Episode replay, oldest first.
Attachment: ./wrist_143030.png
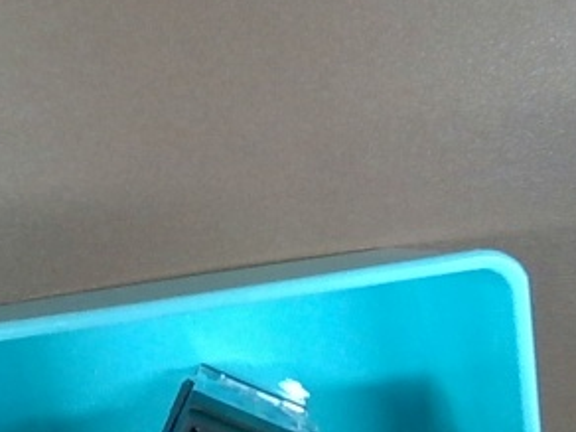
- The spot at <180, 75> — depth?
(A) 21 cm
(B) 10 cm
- (A) 21 cm
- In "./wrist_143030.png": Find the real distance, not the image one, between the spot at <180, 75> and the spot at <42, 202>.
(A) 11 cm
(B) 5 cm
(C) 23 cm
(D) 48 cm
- (B) 5 cm
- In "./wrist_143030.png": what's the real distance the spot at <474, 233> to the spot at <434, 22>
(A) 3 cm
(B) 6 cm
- (B) 6 cm
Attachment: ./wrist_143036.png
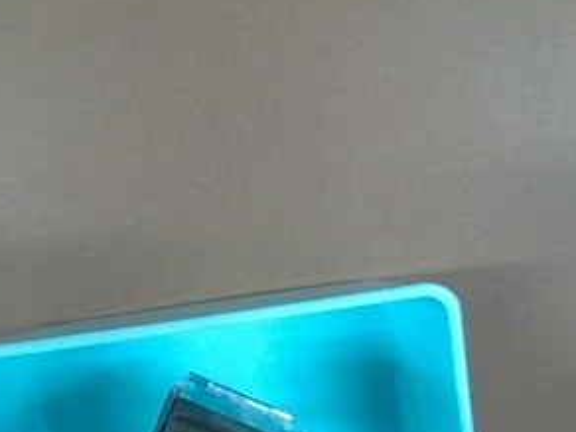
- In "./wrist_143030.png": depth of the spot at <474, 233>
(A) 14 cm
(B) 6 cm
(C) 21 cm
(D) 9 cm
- (C) 21 cm
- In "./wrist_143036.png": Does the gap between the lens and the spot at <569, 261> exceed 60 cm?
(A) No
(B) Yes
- (A) No
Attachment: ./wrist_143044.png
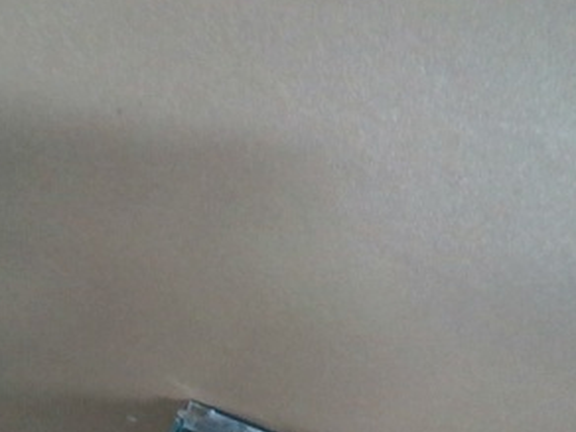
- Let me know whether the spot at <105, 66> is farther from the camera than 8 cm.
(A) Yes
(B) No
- (A) Yes
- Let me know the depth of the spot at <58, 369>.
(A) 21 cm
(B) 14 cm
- (A) 21 cm
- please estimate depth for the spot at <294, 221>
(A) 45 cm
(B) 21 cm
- (B) 21 cm
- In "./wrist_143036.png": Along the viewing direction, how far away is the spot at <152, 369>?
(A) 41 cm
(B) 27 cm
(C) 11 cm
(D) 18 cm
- (B) 27 cm
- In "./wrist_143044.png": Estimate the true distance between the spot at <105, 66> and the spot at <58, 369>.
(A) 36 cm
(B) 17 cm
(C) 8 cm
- (C) 8 cm
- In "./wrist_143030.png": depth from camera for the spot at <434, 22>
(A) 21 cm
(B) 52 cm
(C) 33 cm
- (A) 21 cm
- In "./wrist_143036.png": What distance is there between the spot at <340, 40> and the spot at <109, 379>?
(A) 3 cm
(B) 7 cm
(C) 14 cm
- (C) 14 cm
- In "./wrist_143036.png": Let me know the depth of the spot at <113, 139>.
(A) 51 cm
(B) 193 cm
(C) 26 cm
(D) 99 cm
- (C) 26 cm
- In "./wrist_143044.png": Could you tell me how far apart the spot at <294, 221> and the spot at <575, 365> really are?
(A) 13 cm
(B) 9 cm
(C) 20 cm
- (B) 9 cm
